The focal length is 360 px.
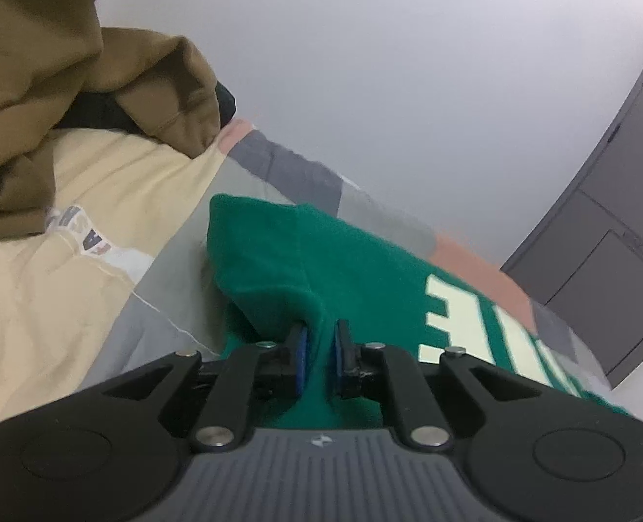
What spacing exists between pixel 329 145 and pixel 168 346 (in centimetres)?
142.1

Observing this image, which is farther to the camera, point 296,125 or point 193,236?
point 296,125

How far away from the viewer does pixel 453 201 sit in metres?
1.631

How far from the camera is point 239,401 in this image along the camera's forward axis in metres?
0.074

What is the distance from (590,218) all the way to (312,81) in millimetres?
1371

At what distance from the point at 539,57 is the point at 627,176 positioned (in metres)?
0.659

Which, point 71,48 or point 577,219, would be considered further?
point 577,219

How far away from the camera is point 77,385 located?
0.152m

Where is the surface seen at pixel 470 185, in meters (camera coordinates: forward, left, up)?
(1.581, -0.695, 0.348)

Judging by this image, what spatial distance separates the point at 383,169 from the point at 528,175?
2.389ft

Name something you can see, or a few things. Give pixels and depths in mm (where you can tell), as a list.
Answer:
- brown garment (31,84): 201 mm
- patchwork bedcover (149,308): 223 mm
- green sweatshirt (353,269)
- grey door (641,230)
- cream cloth (22,308): 161 mm

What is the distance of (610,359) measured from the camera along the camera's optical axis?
3.148 ft

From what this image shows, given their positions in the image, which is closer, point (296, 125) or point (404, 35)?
point (404, 35)

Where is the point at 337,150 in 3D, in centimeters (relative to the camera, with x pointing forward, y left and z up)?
(152.8, -6.8, 47.7)

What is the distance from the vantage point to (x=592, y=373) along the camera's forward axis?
2.019 feet

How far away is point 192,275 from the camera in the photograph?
0.273 meters

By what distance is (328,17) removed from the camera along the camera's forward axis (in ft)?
3.973

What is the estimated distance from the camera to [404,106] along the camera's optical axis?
1406mm
